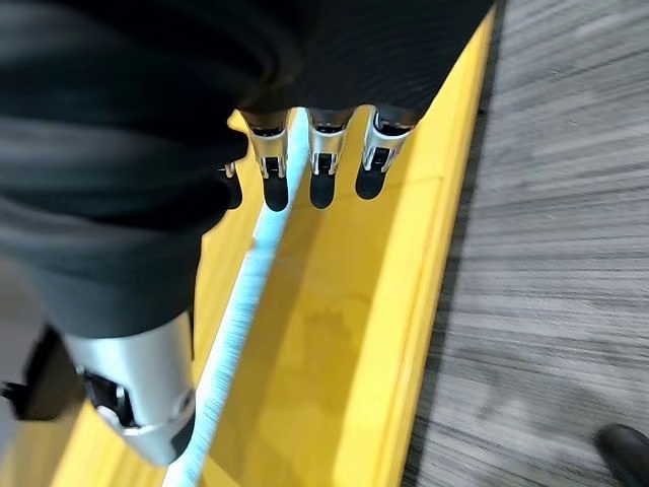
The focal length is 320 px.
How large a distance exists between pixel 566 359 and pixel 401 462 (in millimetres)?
270

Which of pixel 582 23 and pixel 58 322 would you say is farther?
pixel 582 23

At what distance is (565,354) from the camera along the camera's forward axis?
1.460 feet

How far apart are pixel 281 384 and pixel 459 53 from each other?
0.573 meters

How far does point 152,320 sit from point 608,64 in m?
0.789

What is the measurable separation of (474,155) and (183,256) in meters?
0.722

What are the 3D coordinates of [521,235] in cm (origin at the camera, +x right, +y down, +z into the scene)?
(35.2, -3.8, 53.3)

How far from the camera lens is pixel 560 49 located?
602mm

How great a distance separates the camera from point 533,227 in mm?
525

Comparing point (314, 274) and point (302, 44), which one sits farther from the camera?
point (314, 274)

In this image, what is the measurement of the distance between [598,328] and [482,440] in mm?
225

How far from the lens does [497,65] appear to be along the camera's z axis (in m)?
0.691

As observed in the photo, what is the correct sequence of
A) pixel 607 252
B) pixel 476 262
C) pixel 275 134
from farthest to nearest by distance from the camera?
pixel 476 262 > pixel 607 252 > pixel 275 134

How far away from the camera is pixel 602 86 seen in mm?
527

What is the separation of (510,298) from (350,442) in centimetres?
33.2

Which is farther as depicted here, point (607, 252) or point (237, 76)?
point (607, 252)

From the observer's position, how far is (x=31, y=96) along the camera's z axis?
42 mm

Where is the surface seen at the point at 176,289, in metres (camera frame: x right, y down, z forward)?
(-0.027, 0.006, 0.064)

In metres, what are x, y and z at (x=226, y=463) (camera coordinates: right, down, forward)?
(-0.156, 0.387, 0.609)

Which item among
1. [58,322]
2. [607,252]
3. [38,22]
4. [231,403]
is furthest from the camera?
[231,403]

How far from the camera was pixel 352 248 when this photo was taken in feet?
1.847

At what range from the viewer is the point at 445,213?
1.537 feet

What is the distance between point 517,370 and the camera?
1.554 feet
